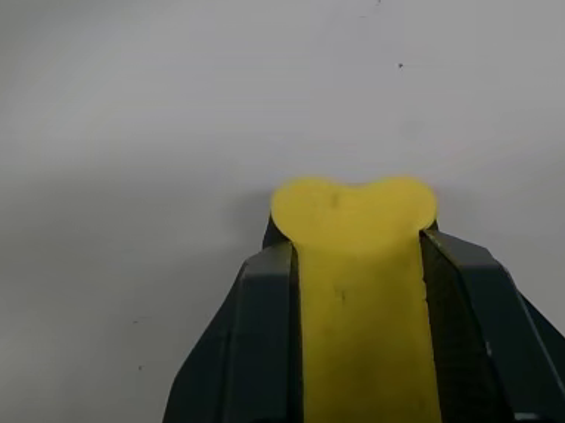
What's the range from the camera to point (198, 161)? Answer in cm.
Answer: 12.2 cm.
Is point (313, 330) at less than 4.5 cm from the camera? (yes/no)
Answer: No.
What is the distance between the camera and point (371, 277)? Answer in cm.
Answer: 9.6 cm.
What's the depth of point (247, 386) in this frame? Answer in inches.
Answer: 2.5 in.
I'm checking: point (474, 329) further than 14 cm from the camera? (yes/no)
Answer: No.
